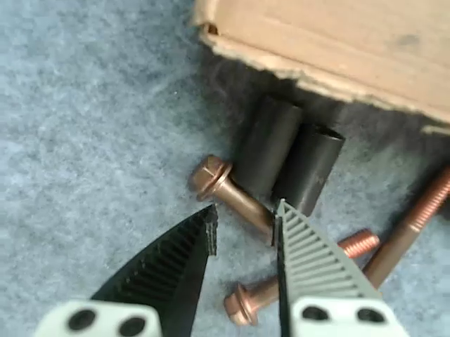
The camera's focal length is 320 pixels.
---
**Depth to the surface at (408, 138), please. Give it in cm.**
13.2

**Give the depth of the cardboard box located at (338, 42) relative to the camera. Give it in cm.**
11.6

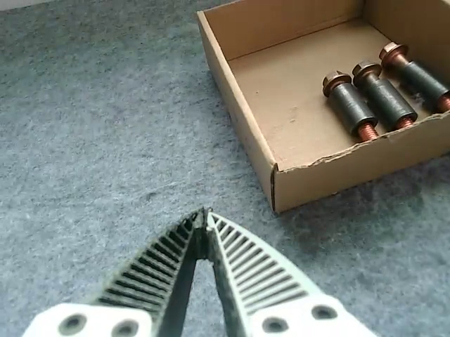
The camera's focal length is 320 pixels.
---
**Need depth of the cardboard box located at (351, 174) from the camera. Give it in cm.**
17.7

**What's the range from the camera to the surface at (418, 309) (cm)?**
15.5

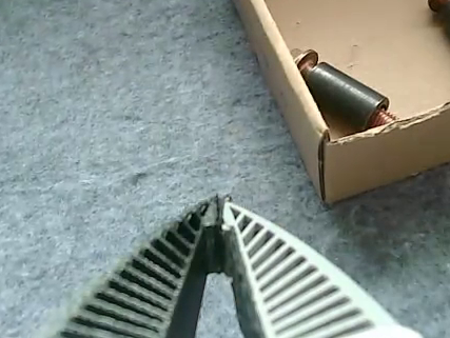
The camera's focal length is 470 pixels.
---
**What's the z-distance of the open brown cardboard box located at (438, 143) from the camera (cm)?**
17.1

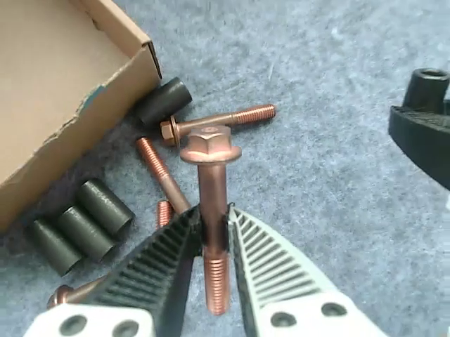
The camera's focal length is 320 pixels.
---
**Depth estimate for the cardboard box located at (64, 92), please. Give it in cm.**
20.5

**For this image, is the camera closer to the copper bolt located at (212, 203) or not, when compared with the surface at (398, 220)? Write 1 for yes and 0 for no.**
1

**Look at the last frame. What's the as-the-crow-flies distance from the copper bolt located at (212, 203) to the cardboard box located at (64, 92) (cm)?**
14.4

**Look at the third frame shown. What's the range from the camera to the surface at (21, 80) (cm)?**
26.8

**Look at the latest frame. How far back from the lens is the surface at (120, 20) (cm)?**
16.3

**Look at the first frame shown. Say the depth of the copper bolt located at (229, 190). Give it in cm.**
13.0

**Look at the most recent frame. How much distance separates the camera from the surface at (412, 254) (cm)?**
21.0

